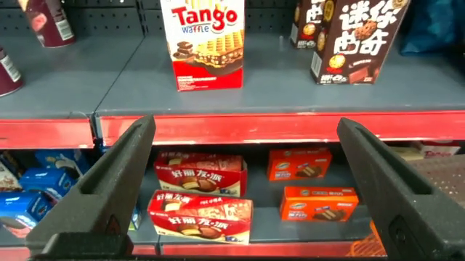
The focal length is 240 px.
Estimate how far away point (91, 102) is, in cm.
34.2
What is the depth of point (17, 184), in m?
0.668
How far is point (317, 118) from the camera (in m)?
0.334
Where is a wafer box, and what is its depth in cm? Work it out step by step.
Location: (203, 43)
Edge pixels: (168, 45), (243, 45)
Apparent size = 243 - 168 = 75 px
True size ~ 10.4 cm
Depth = focal length * true size / apparent size = 240 * 10.4 / 75 = 33.3 cm
